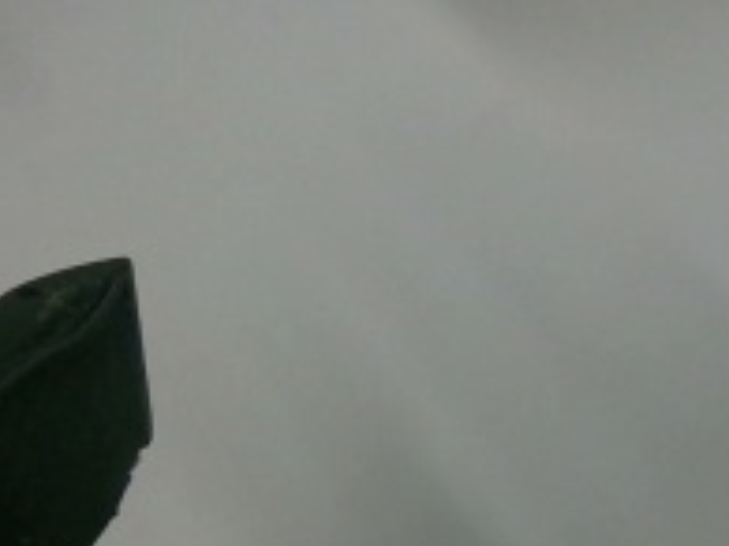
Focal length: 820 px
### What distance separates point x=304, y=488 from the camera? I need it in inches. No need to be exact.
7in.

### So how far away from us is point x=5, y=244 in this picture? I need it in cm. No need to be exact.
22cm.

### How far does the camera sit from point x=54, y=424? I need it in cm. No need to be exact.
7cm.

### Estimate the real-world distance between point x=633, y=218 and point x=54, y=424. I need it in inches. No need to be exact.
6in.

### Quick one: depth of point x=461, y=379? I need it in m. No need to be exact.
0.19m.

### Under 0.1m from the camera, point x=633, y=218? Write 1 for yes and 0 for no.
0

